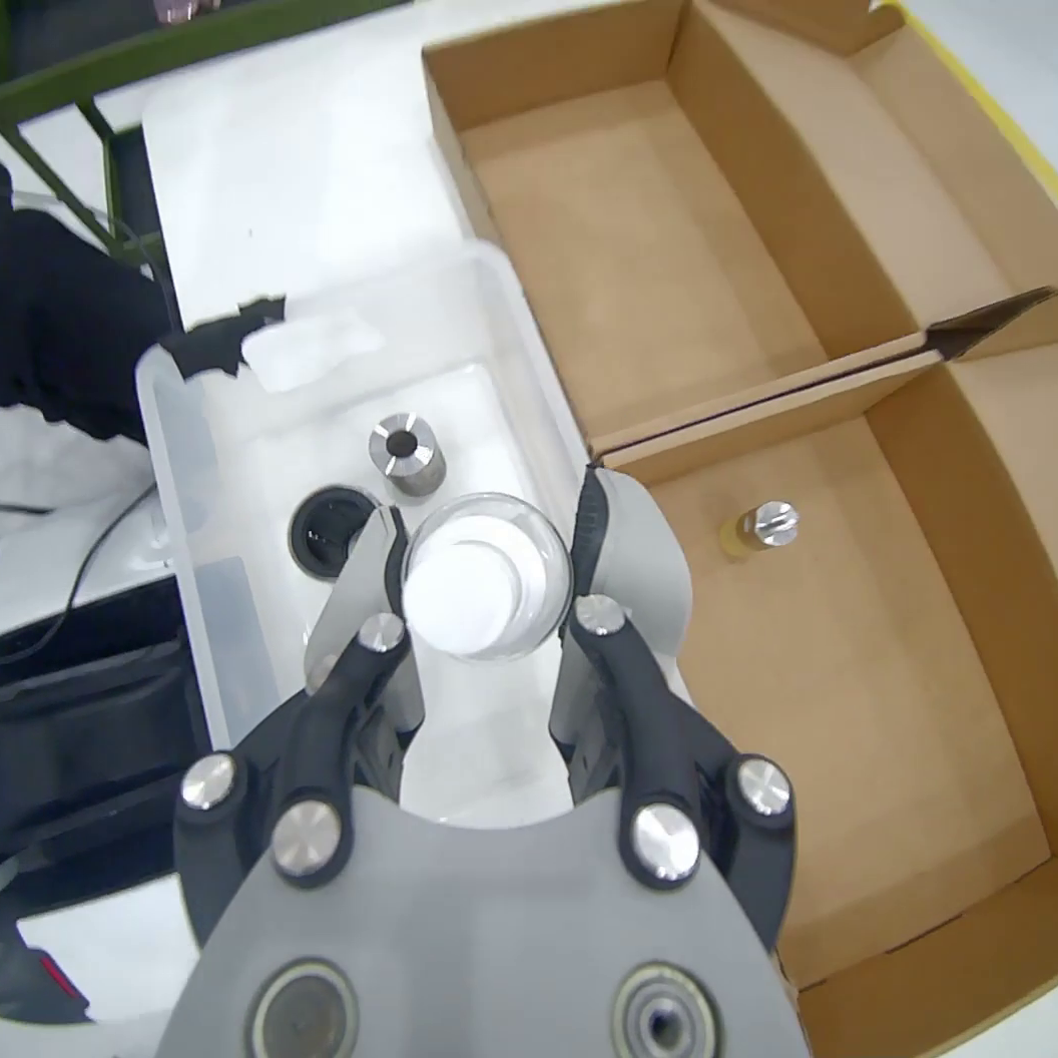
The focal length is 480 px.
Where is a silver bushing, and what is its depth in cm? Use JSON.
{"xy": [406, 455], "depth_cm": 27.2}
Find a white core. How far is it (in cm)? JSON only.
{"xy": [481, 591], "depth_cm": 9.6}
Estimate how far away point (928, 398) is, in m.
0.268
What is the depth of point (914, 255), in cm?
28.1
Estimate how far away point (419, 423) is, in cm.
27.2
